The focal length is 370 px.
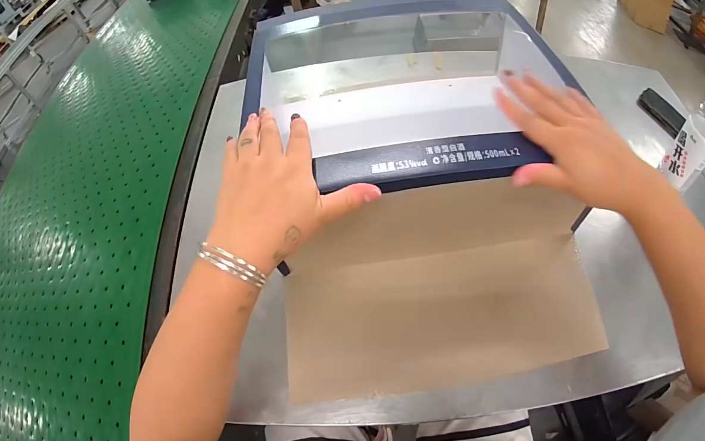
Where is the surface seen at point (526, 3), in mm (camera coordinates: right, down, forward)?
(1425, -1823, 2347)

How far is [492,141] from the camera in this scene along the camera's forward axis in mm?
313

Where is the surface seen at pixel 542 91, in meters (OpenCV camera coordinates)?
(0.190, -0.134, 0.315)

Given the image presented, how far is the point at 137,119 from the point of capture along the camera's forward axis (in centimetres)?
69.1

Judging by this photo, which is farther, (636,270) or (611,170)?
(636,270)

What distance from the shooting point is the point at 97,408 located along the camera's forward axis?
1.241 feet

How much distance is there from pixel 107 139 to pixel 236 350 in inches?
27.35

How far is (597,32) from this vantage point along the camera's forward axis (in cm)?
195.4

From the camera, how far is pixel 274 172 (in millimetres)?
291

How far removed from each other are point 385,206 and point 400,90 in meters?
0.27

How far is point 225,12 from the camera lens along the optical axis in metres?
0.93

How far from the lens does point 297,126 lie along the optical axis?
0.34 metres

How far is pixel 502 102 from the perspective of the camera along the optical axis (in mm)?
321

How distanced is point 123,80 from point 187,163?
524mm

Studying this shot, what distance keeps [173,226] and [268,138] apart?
0.28 m

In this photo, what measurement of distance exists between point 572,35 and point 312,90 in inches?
93.24

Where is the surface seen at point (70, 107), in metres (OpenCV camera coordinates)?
(-0.858, -0.386, 0.839)

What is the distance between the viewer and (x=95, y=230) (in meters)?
0.55

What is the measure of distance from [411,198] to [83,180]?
0.68 m
